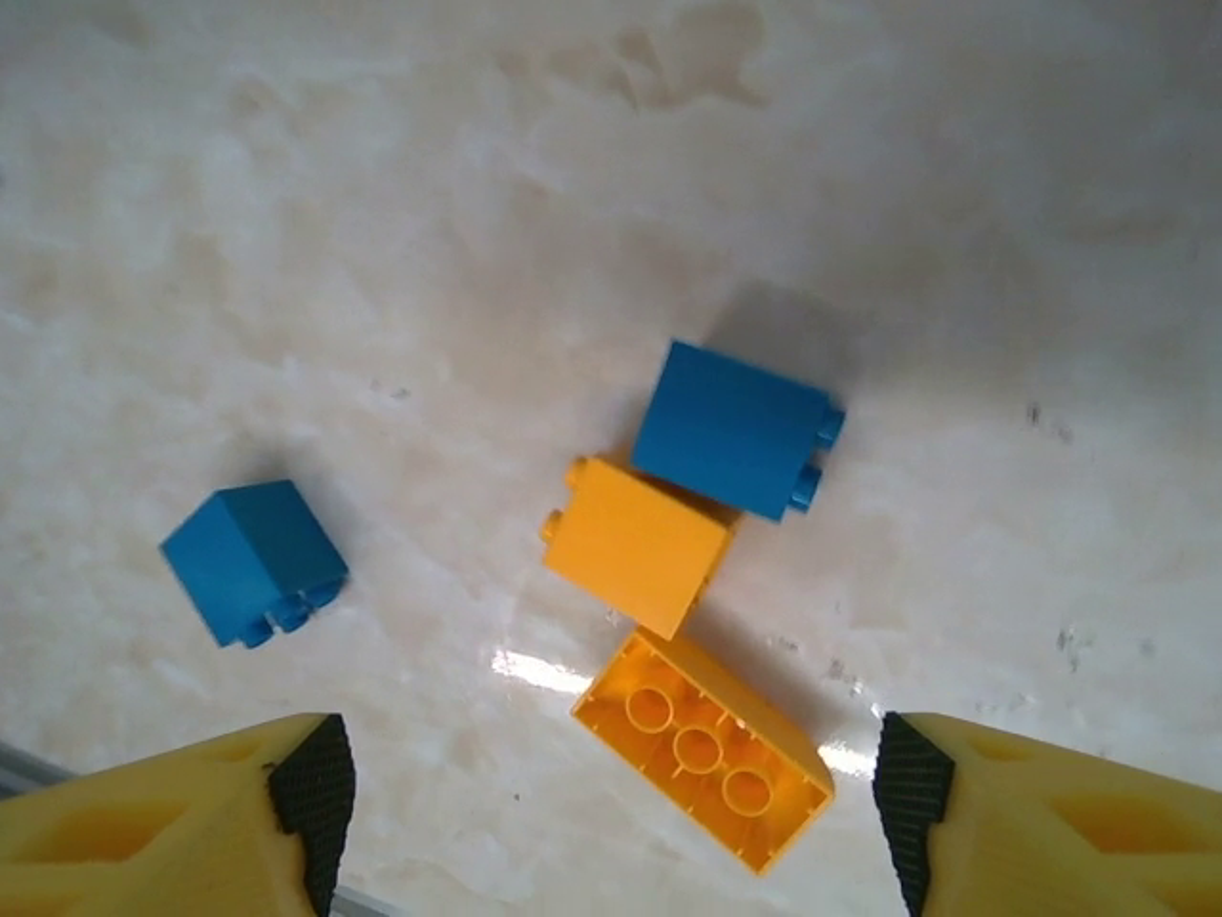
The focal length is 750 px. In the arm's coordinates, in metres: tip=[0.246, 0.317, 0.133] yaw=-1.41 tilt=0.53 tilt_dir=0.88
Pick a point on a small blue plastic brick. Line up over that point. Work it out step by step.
Small blue plastic brick: at (252, 554)
Spot straight below the gripper: (768, 570)
Gap right in the picture ≈ -0.145 m
Gap up in the picture ≈ 0.002 m
Picture right, in the arm's axes = (cos(yaw), sin(yaw)) = (cos(-1.41), sin(-1.41)) = (0.160, -0.987)
Picture up, in the arm's axes = (-sin(yaw), cos(yaw)) = (0.987, 0.160)
Move = gap right × picture right + gap up × picture up = -0.145 × (0.160, -0.987) + 0.002 × (0.987, 0.160) = (-0.021, 0.143) m
Goal = tip + move = (0.246, 0.317) + (-0.021, 0.143) = (0.225, 0.460) m
Length of the move = √((-0.021)² + 0.143²) = 0.145 m
Lined up to begin with (within 0.02 m)? 0.145 ≥ 0.02, so no
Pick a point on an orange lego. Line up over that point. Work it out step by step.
Orange lego: at (707, 740)
Spot straight below the gripper: (768, 570)
Gap right in the picture ≈ -0.013 m
Gap up in the picture ≈ -0.042 m
Picture right, in the arm's axes = (cos(yaw), sin(yaw)) = (cos(-1.41), sin(-1.41)) = (0.160, -0.987)
Picture up, in the arm's axes = (-sin(yaw), cos(yaw)) = (0.987, 0.160)
Move = gap right × picture right + gap up × picture up = -0.013 × (0.160, -0.987) + (-0.042) × (0.987, 0.160) = (-0.044, 0.006) m
Goal = tip + move = (0.246, 0.317) + (-0.044, 0.006) = (0.202, 0.323) m
Length of the move = √((-0.044)² + 0.006²) = 0.044 m
Lined up to begin with (within 0.02 m)? 0.044 ≥ 0.02, so no
